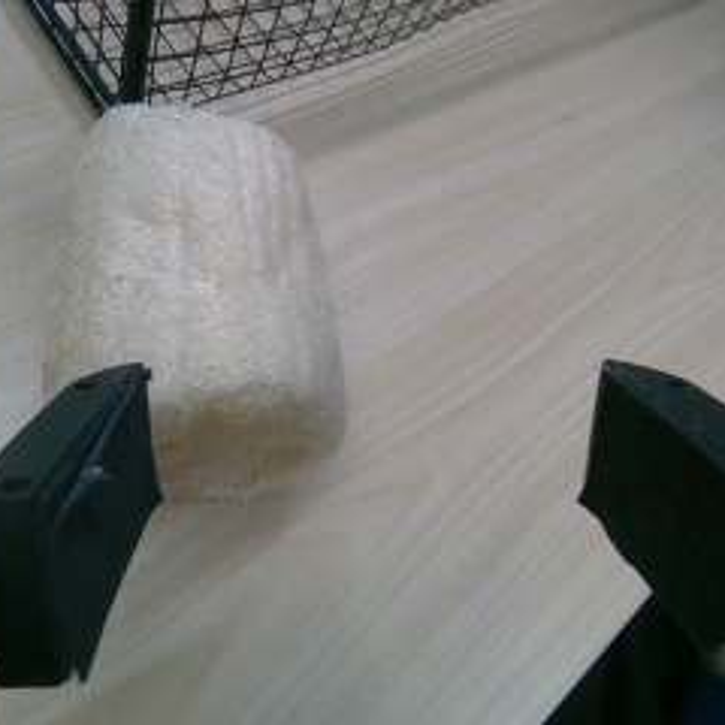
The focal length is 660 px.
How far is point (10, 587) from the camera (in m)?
0.066
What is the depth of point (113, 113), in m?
0.148
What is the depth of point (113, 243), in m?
0.133
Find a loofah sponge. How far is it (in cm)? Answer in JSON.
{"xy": [188, 294], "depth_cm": 12.6}
